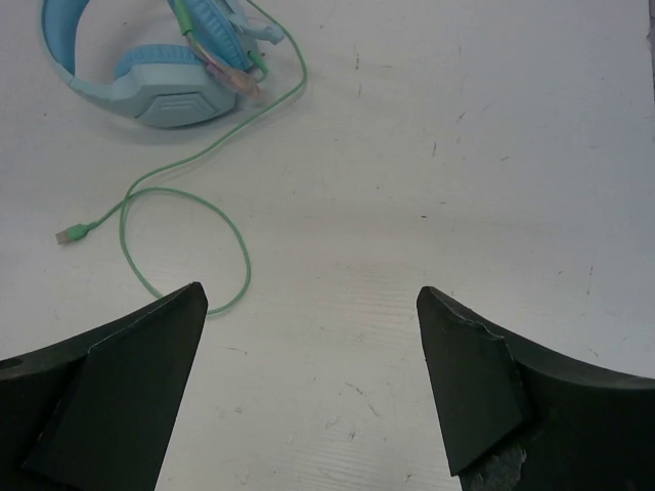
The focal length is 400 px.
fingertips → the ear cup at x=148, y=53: 33 cm.
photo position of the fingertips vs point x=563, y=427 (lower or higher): Higher.
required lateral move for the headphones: Left.
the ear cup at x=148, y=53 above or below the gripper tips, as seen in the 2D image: Above.
